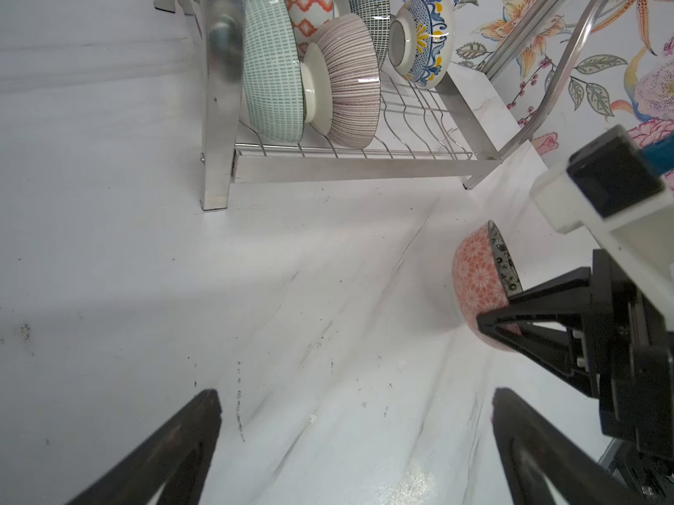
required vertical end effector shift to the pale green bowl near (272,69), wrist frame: 10.2 cm up
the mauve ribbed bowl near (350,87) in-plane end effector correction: 0.2 cm to the left, then 9.2 cm up
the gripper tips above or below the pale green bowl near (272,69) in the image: below
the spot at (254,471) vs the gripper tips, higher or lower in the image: lower
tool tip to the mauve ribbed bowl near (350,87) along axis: 21.8 cm
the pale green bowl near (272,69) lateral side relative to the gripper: left
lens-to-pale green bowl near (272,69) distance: 20.5 cm
